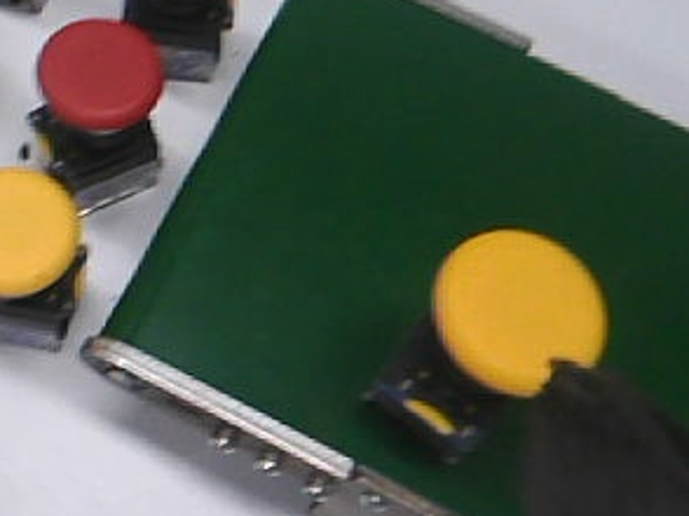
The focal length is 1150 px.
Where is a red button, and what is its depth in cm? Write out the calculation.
Position in the image: (99, 69)
Opposite edges: (38, 75), (162, 75)
Size in pixels = 162 − 38 = 124 px
Real size ≈ 3.6 cm
Distance = focal length × real size ÷ size in pixels = 1150 × 3.6 ÷ 124 = 33.4 cm
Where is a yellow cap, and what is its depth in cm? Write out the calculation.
Position in the image: (516, 303)
Opposite edges: (446, 345), (588, 272)
Size in pixels = √((588 − 446)² + (345 − 272)²) = 160 px
Real size ≈ 3.7 cm
Distance = focal length × real size ÷ size in pixels = 1150 × 3.7 ÷ 160 = 26.6 cm
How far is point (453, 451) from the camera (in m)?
0.305
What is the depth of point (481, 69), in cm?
36.6
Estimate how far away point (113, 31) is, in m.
0.346
